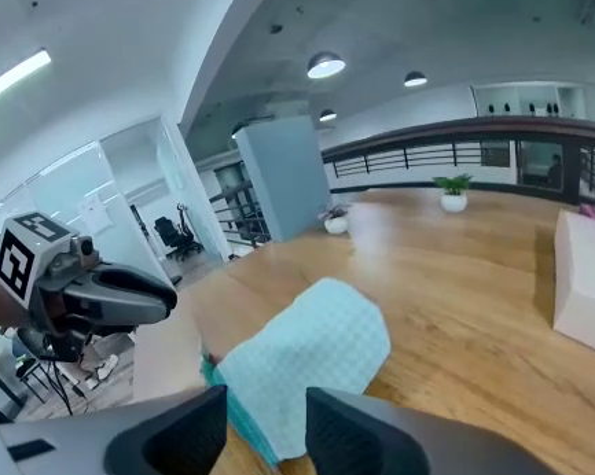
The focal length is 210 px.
Query: Distance from camera to the spot at pixel <208, 207>: does it exceed 7.3 m?
Options: No | Yes
Result: No
Query: Looking at this photo, what's the depth of the spot at pixel <153, 209>?
Options: 4.78 m | 9.73 m
Result: 4.78 m
Query: Which is farther from the spot the photo was taken from, the spot at pixel <175, 143> or the spot at pixel <417, 151>?
Options: the spot at pixel <175, 143> | the spot at pixel <417, 151>
Result: the spot at pixel <417, 151>
Query: Depth of the spot at pixel <216, 106> from the viewer?
Options: 21.25 m | 4.69 m | 12.84 m | 7.76 m
Result: 4.69 m
Query: Depth reading at the spot at pixel <227, 257>?
Options: 3.14 m | 1.87 m | 1.12 m
Result: 3.14 m
Query: The spot at pixel <109, 379> — depth?
Options: 1.16 m | 0.17 m | 0.33 m | 0.62 m
Result: 1.16 m
Query: Estimate, in the real 3D scene, the distance from the spot at pixel <216, 106> to the spot at pixel <208, 207>.
Options: 2.31 m | 3.41 m
Result: 3.41 m
